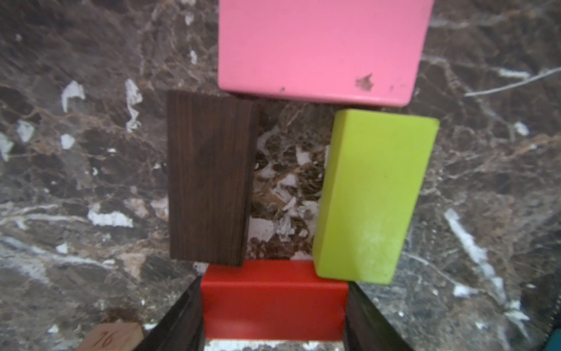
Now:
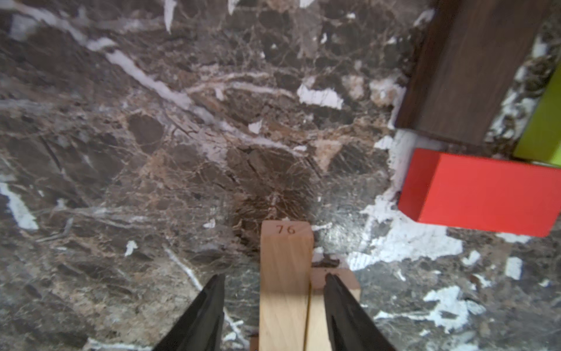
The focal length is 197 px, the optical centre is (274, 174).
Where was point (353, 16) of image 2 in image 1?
[114, 150]
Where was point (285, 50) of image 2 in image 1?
[64, 185]
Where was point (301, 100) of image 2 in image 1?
[94, 223]
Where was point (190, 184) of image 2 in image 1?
[23, 298]
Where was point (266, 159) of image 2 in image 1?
[82, 273]
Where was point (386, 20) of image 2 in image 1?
[145, 150]
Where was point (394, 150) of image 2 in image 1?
hidden
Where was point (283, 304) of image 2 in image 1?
out of view
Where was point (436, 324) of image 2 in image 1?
out of view
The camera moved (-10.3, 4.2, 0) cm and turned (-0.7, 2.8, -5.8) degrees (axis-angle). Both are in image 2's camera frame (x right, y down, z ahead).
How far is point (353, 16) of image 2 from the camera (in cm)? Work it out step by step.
In image 1: (114, 150)
Lens distortion: small, but non-square pixels can throw off triangulation
Depth by eye: about 7.9 cm
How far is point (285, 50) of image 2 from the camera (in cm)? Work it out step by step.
In image 1: (64, 185)
Lens distortion: small, but non-square pixels can throw off triangulation
Depth by eye: about 8.3 cm
